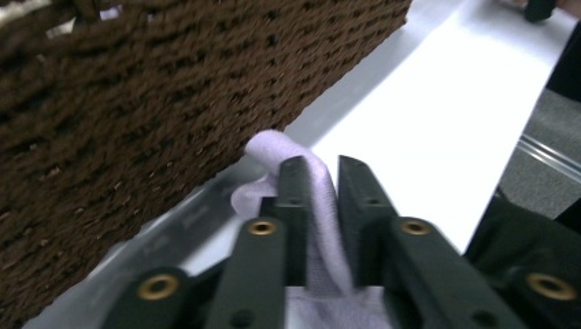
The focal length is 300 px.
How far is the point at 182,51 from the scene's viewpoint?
0.343 feet

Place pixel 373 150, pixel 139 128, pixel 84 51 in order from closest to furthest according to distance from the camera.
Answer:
pixel 84 51
pixel 139 128
pixel 373 150

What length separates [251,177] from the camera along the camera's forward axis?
17.5 cm

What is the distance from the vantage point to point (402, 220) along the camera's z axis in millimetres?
74

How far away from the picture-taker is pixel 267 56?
144 millimetres

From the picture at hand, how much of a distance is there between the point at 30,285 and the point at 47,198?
0.140ft

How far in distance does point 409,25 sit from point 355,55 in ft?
0.33

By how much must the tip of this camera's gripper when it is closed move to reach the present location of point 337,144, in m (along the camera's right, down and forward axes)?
(0.021, -0.019, 0.082)

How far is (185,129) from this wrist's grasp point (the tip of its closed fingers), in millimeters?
62

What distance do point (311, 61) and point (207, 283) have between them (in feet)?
0.49

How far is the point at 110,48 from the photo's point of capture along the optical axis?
0.09 m

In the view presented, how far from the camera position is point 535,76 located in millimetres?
256

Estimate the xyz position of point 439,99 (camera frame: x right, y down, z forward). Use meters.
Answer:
(0.116, -0.050, 0.228)

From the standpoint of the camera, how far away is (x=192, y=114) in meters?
0.13

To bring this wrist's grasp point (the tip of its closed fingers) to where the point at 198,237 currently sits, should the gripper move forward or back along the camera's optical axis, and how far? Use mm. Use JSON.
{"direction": "forward", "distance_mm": 39}

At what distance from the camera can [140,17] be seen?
0.09 meters

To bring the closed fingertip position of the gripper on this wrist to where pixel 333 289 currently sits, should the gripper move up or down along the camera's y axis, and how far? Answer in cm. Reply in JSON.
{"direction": "down", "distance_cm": 3.3}

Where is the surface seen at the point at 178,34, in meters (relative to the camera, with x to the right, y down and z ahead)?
(-0.037, -0.044, 0.100)

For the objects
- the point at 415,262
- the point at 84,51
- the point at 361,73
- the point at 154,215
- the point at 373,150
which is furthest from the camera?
the point at 361,73

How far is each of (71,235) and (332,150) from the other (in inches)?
5.55

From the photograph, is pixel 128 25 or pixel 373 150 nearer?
pixel 128 25

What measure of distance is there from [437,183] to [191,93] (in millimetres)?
152

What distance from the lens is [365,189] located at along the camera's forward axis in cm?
8.8

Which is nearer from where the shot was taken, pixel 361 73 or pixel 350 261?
pixel 350 261

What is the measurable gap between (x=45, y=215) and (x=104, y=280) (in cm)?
5.1

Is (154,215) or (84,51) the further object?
(154,215)

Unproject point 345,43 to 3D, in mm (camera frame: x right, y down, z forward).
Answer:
(39, -83, 203)
